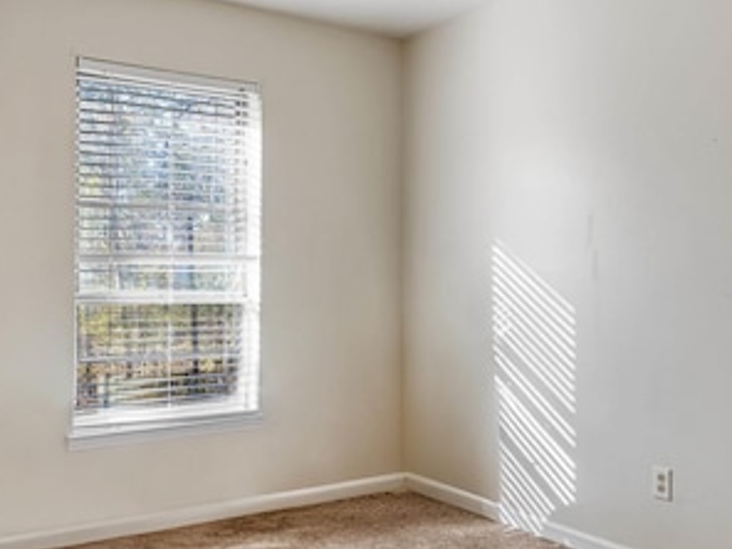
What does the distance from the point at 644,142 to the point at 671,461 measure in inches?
49.1

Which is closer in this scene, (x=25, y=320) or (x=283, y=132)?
(x=25, y=320)

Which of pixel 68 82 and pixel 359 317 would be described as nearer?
pixel 68 82

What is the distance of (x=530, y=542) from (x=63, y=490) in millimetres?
2069

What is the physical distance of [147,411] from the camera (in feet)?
12.6

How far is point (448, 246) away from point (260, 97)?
124cm

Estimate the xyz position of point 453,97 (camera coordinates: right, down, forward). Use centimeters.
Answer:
(45, -92, 431)

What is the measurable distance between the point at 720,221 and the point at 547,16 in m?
1.28

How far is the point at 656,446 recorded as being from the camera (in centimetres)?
330

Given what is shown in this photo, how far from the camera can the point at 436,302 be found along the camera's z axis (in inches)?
175

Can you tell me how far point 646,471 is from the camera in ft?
10.9

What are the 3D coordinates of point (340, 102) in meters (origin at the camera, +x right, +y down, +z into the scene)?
(-0.15, -0.92, 4.43)

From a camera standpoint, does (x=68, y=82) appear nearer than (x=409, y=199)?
Yes

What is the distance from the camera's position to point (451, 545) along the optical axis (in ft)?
12.0

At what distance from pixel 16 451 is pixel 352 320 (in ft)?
5.98

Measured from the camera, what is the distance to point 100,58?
3653mm

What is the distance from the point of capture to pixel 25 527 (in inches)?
137

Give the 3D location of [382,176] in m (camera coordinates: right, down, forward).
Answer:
(0.08, -0.54, 4.58)

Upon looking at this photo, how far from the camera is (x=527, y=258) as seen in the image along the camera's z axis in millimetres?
3873

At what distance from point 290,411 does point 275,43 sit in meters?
1.90

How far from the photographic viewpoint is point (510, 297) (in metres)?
3.97
